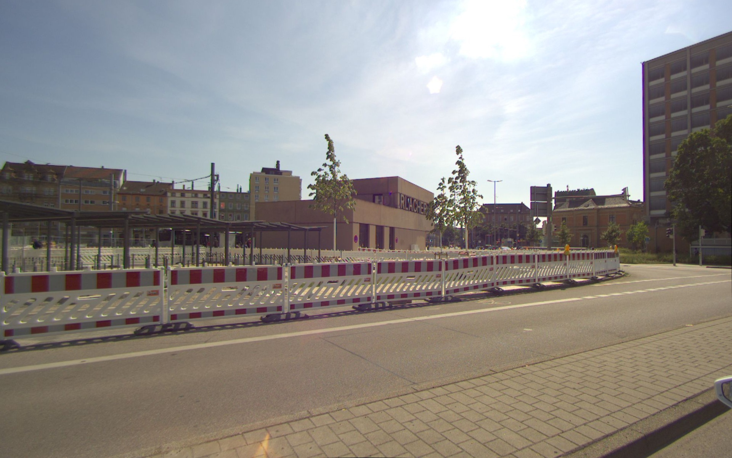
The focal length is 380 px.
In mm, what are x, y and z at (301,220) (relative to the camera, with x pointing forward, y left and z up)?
(28869, 5156, 854)

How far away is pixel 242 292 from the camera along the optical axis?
11437 millimetres

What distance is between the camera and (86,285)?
6.05 metres

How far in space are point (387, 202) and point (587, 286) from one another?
80.2 ft

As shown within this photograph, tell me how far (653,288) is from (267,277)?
11.5 meters

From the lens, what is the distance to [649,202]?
76.0 meters

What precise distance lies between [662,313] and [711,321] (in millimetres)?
1325

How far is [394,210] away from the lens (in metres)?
34.8

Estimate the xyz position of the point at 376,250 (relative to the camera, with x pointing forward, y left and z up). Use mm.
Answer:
(24074, -487, -1174)

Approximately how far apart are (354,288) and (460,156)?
9438mm

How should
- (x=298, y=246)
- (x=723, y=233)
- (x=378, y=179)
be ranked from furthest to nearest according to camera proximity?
1. (x=723, y=233)
2. (x=378, y=179)
3. (x=298, y=246)

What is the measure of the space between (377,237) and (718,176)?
43910 millimetres

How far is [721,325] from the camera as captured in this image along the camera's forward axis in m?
5.79

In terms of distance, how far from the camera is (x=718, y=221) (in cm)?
4946

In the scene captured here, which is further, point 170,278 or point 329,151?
point 329,151

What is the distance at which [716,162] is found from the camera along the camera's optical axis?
44.7m

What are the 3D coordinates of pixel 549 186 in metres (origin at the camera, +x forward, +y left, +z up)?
(30.56, -14.71, 3.52)

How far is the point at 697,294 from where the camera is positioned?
32.7 ft

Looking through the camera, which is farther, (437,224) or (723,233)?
(723,233)

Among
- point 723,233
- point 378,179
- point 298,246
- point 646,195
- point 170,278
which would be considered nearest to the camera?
point 170,278

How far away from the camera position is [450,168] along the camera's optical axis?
57.8 feet

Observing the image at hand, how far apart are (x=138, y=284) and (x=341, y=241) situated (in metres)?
20.9

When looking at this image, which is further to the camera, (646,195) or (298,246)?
(646,195)
